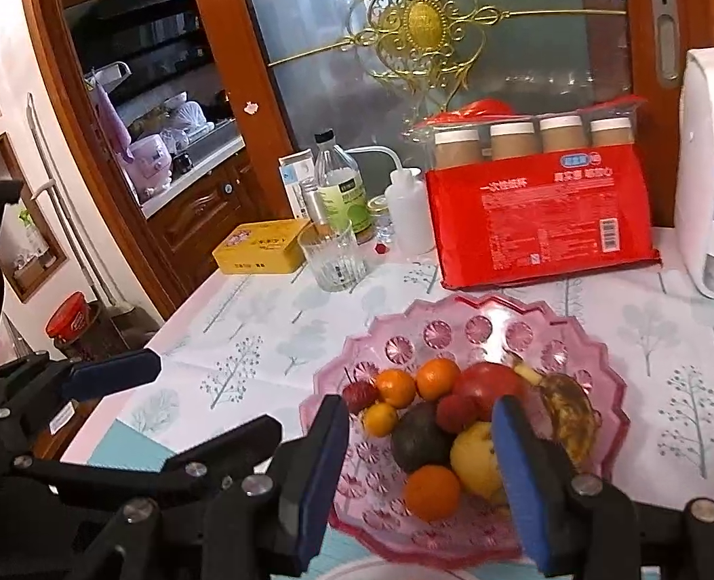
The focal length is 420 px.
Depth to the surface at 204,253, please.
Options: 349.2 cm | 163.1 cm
163.1 cm

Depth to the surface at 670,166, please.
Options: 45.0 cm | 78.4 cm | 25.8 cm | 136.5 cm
45.0 cm

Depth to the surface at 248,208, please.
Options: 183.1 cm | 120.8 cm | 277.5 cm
183.1 cm

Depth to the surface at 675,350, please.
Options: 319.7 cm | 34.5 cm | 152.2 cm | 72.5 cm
34.5 cm

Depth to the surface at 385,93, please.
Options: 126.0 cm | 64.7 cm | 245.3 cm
64.7 cm

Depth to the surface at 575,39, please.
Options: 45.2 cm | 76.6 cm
45.2 cm

